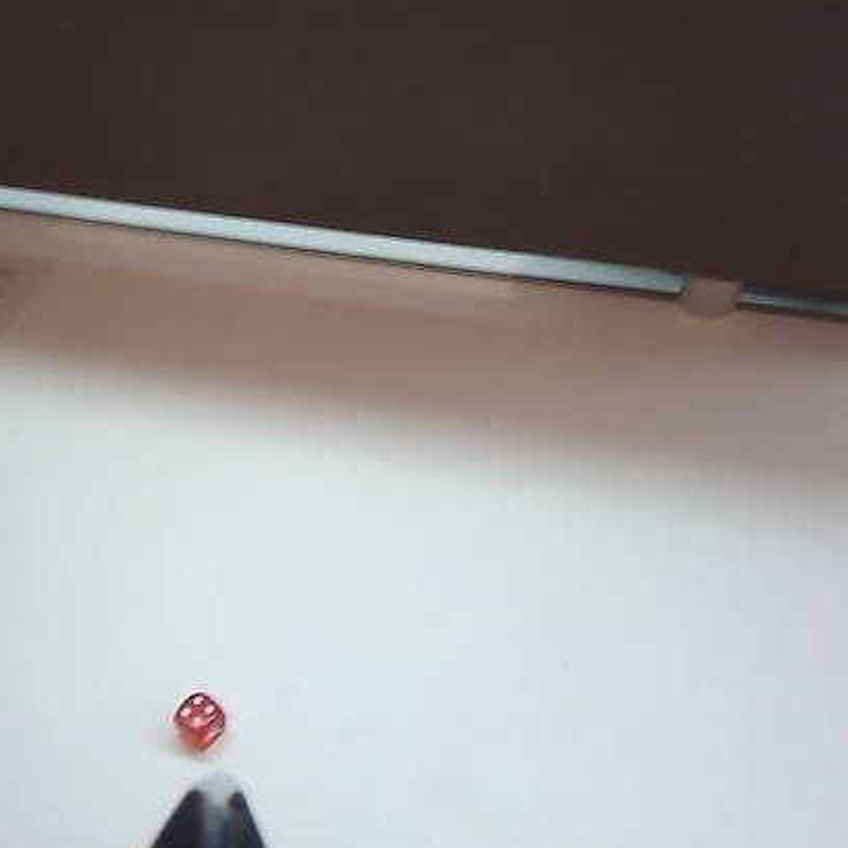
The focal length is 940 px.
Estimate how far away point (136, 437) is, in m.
0.389
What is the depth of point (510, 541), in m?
0.340
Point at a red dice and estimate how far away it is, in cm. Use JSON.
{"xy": [202, 720], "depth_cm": 28.9}
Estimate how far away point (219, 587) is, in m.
0.335
